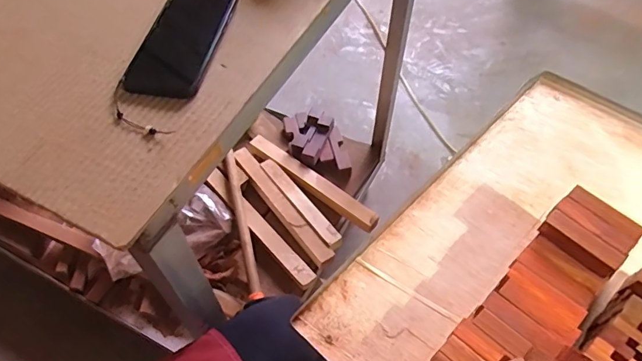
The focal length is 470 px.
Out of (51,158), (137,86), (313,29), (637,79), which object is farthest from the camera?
(637,79)

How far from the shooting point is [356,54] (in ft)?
5.409

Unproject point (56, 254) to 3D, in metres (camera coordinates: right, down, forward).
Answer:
(-0.644, 0.179, 1.073)

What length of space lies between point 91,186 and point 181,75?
13.9cm

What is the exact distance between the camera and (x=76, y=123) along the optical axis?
0.417m

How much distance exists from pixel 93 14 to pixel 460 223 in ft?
1.669

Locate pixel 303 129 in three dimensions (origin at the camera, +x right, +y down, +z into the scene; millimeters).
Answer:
(-49, -132, 1221)

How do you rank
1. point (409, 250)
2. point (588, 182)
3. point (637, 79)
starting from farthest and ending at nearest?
point (637, 79) > point (588, 182) > point (409, 250)

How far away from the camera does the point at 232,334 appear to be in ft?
1.943

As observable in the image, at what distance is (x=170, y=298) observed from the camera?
504 millimetres

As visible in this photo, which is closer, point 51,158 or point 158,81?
point 51,158

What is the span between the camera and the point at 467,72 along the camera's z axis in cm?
161.4

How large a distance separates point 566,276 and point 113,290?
0.898 meters

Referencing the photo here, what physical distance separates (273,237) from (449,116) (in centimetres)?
77.7

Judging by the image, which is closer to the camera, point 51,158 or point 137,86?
point 51,158

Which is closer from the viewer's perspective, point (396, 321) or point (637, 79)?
point (396, 321)

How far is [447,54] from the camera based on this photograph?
1.656m

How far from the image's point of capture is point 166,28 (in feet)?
1.584

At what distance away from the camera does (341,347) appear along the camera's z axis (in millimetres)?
520

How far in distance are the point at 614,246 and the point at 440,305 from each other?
18.5cm

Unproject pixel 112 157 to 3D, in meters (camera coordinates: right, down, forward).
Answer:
(-0.185, -0.020, 0.400)

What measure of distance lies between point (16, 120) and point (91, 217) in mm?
147

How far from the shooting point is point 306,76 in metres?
1.565
